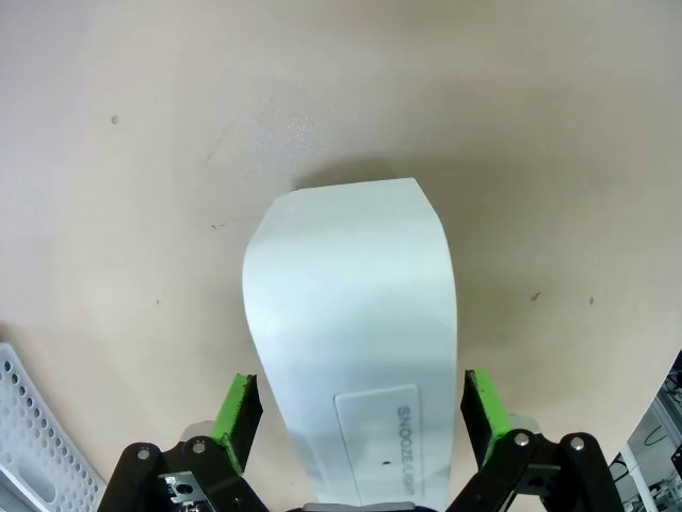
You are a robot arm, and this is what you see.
the point at (179, 74) depth from viewpoint (centimeters) = 12.0
range to the point at (573, 265) (centimeters) = 12.8
the point at (416, 110) distance from viewpoint (centimeters) = 11.5
the point at (324, 81)/the point at (448, 331) farther from lens = point at (324, 81)
the point at (633, 84) distance to camera (centimeters) = 9.4
sensor-to-point at (114, 126) distance (centimeters) = 13.2
